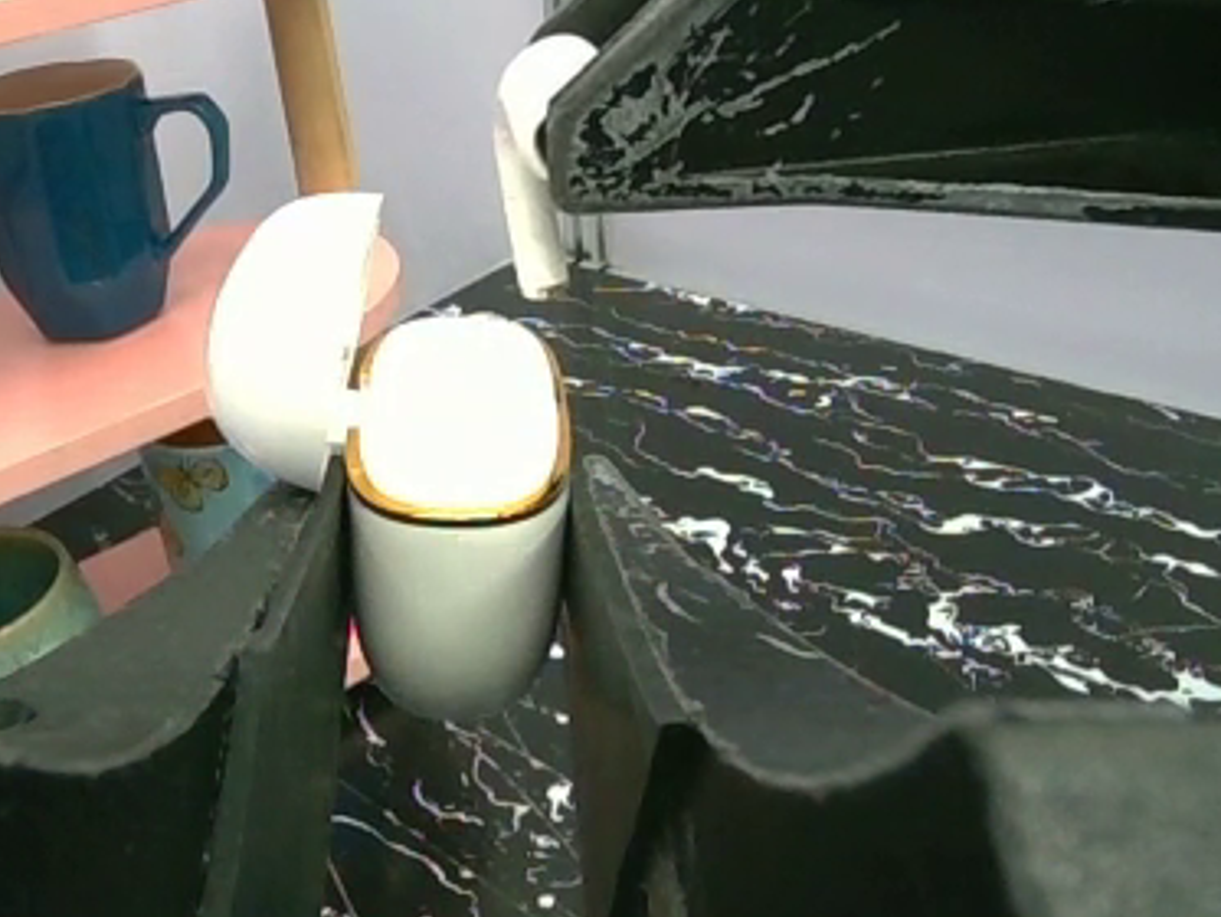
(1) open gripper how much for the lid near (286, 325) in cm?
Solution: About 1.4cm.
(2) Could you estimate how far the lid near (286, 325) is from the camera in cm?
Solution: About 12.2cm.
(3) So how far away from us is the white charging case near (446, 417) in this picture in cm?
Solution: About 12.8cm.
